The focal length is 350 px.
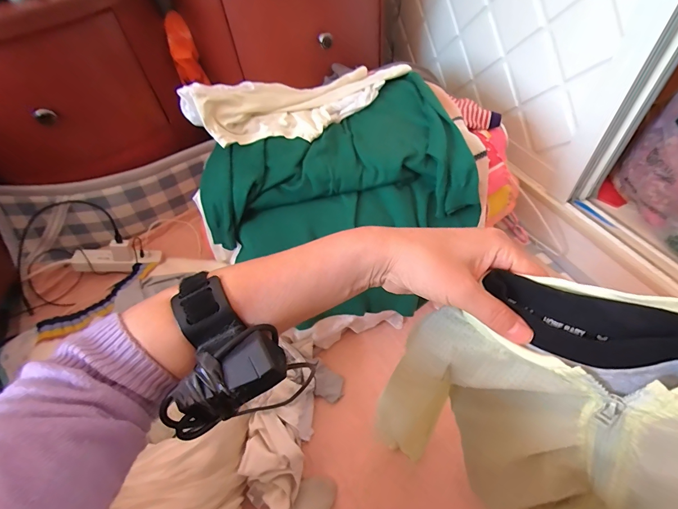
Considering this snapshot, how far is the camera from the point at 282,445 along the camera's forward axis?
0.53 m

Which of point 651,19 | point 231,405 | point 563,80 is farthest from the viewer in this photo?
point 563,80

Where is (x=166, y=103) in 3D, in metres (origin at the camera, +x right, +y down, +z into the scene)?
(-0.418, -0.365, 0.843)

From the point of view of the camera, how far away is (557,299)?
0.23 m

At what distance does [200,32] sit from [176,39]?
0.11m

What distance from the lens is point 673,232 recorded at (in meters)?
0.64

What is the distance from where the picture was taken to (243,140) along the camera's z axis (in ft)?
1.92

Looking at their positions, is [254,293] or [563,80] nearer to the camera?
[254,293]

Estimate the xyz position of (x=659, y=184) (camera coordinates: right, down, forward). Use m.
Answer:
(0.596, -0.130, 0.641)

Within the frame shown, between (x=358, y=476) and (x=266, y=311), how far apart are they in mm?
478

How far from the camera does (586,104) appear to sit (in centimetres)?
63.4

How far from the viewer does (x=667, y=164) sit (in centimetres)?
61.7

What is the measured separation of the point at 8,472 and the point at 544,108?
0.91 meters

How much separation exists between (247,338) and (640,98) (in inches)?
29.34

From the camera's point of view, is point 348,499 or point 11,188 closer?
point 348,499

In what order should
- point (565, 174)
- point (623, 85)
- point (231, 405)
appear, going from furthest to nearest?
point (565, 174)
point (623, 85)
point (231, 405)

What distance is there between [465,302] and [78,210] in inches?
34.85

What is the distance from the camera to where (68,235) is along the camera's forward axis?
0.84 m

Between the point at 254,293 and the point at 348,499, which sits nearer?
the point at 254,293

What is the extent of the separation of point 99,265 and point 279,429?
62.9 cm

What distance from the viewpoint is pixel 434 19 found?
95.1 centimetres

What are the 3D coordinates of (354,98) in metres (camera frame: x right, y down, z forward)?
(0.029, -0.287, 0.638)

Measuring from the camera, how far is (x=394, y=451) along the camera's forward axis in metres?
0.58
